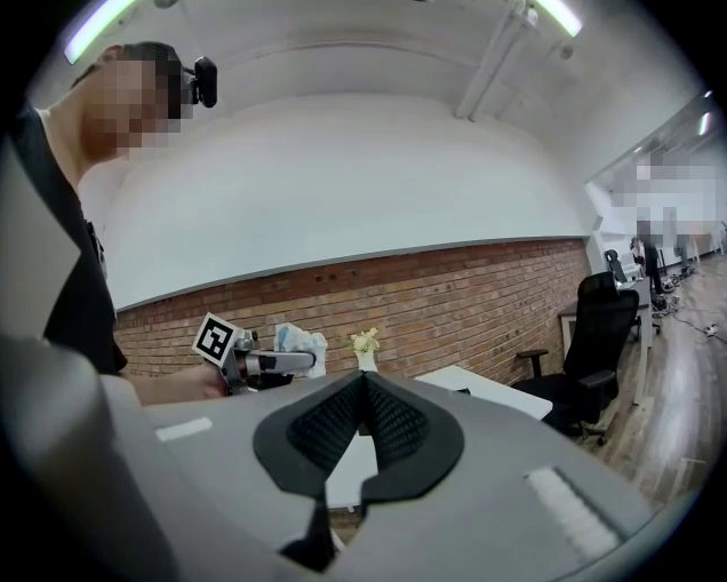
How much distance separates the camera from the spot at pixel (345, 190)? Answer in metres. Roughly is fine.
It's 0.85 m away.
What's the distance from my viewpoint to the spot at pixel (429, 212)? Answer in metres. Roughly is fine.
Its depth is about 0.87 m.
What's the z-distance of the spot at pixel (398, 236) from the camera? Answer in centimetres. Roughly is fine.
Approximately 83 cm.
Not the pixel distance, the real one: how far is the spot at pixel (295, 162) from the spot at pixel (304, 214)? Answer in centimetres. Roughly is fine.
About 40 cm apart.
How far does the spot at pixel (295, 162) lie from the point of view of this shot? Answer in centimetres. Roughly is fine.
86 cm.
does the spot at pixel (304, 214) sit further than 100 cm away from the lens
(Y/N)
N
